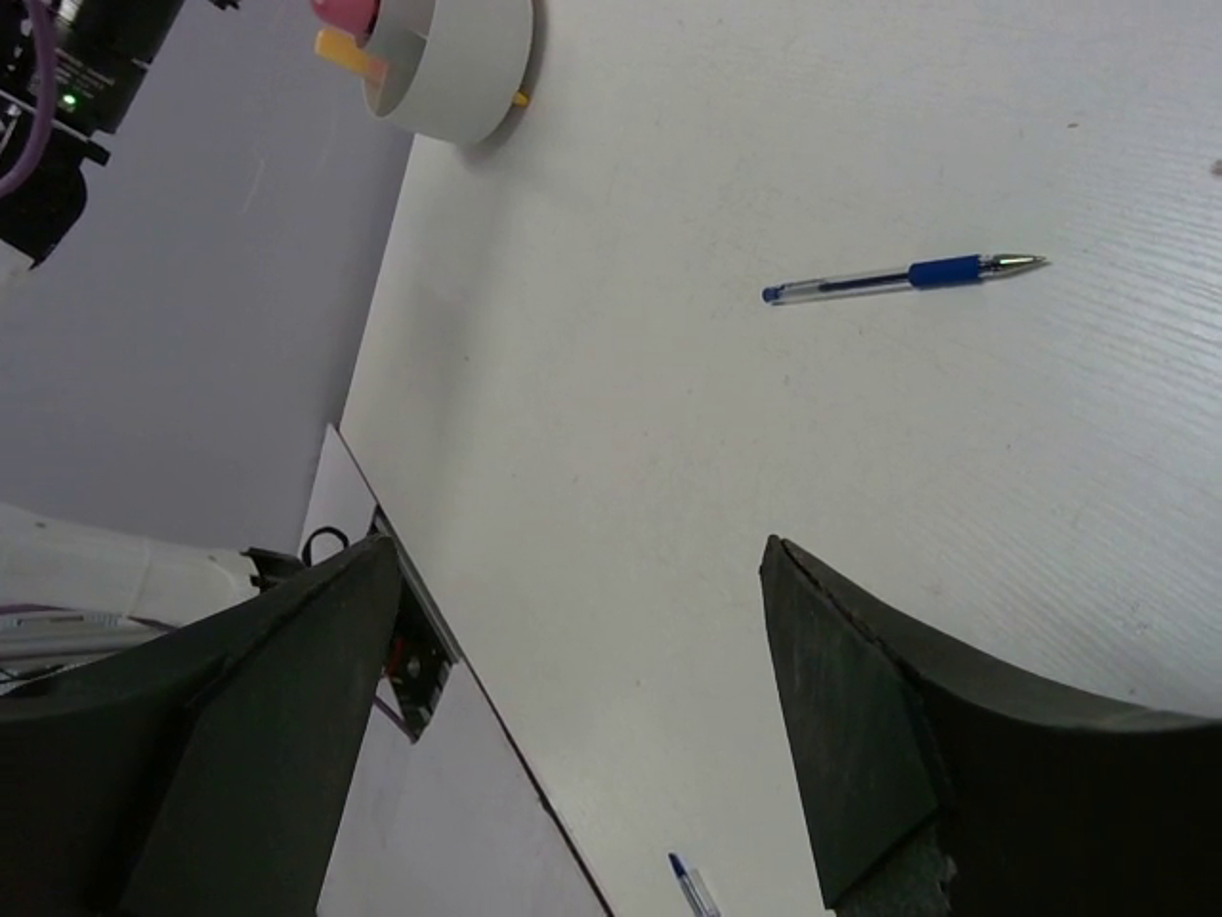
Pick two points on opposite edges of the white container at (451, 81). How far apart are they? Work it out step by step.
True size ≈ 11.0 cm
Edges: (388, 72), (524, 72)
Apparent size = 524 - 388 = 136 px
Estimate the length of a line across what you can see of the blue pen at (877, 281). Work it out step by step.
True size ≈ 13.8 cm
Edges: (762, 297), (1044, 258)
Apparent size = sqrt((1044 - 762)^2 + (297 - 258)^2) = 285 px
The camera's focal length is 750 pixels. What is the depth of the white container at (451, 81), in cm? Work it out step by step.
Depth = focal length * true size / apparent size = 750 * 11.0 / 136 = 60.7 cm
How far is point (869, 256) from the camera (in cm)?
35.1
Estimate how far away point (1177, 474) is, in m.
0.253
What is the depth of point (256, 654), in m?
0.088
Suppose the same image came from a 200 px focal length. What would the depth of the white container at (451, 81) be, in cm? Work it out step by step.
Depth = focal length * true size / apparent size = 200 * 11.0 / 136 = 16.2 cm
